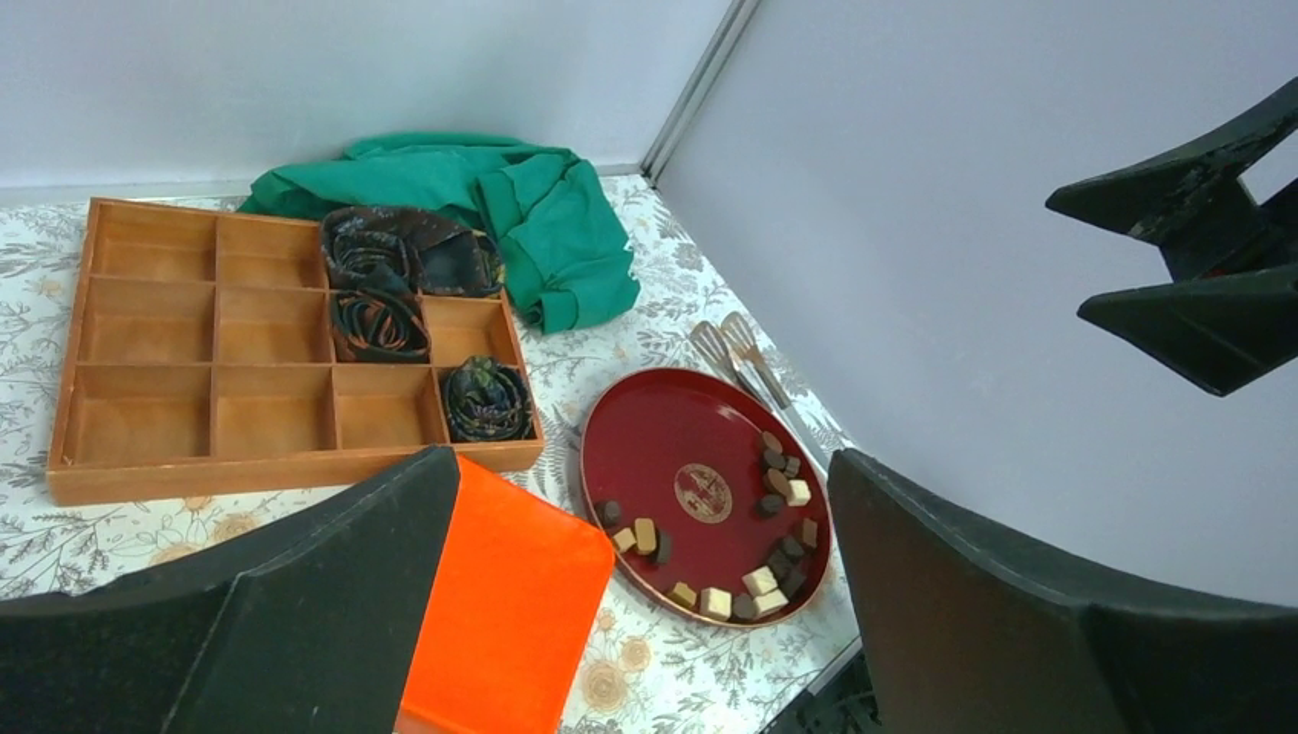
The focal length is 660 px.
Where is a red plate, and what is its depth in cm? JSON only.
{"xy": [678, 424], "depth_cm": 75.3}
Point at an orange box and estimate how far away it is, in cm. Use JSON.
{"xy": [525, 569], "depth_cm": 50.5}
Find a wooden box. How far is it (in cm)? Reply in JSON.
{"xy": [213, 404], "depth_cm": 49.7}
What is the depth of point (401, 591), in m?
0.116
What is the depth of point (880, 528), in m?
0.116
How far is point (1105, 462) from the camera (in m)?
0.748
